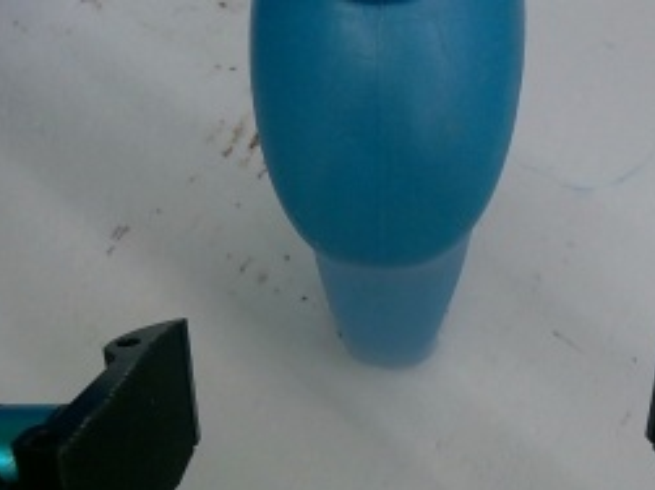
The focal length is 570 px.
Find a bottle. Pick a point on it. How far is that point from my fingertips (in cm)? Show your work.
Where the fingertips would meet: pixel (406, 355), depth ≈ 11.2 cm
Bottle: pixel (390, 144), depth ≈ 9.3 cm
Ahead = object depth − fingertip depth = 9.3 − 11.2 = -1.9 cm
Right of the fingertips ≈ -0.4 cm
Down from the fingertips ≈ -3.6 cm
Straight-line distance = √(ahead² + right² + down²) = √((-1.9)² + (-0.4)² + (-3.6)²) = 4.1 cm
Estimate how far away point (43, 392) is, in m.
0.251
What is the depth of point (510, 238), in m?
0.258
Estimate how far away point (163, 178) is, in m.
0.274
